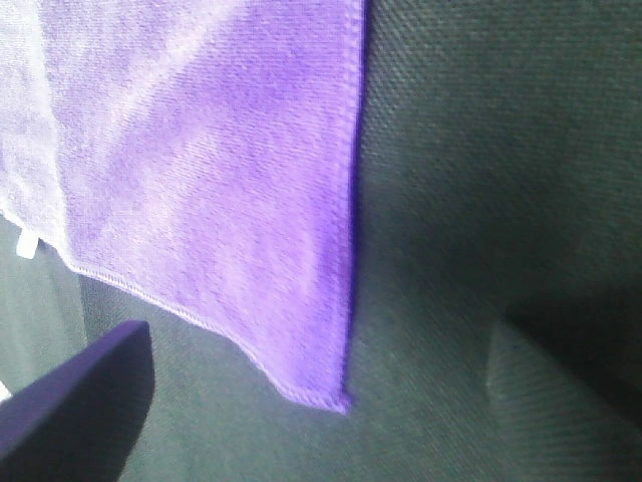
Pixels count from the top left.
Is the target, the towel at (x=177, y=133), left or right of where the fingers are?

Left, no doubt.

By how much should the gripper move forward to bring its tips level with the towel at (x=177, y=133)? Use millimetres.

I'd say 65 millimetres.

